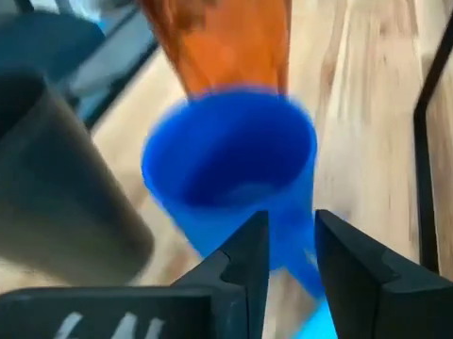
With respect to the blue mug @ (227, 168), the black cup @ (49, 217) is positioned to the left in the frame.
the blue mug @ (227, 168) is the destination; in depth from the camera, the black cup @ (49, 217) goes farther
